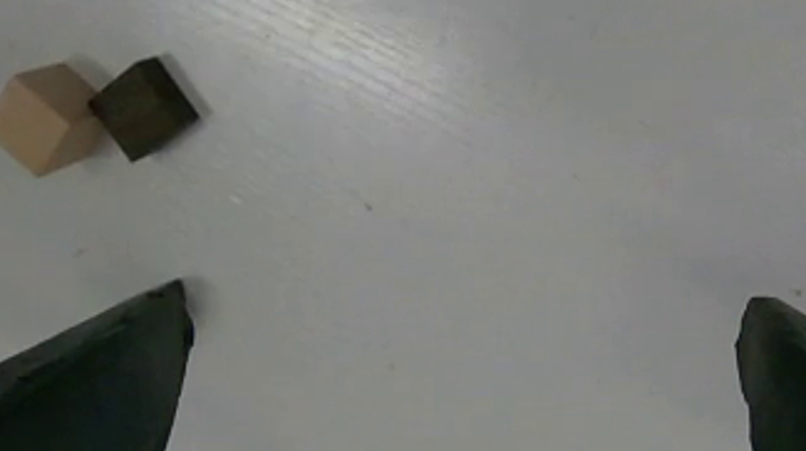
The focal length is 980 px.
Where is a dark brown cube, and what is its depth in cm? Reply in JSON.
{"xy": [145, 105], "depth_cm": 37.6}
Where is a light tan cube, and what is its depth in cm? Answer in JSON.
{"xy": [45, 117], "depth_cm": 37.2}
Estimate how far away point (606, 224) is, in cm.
36.0
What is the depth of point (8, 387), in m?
0.10
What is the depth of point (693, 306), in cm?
36.2
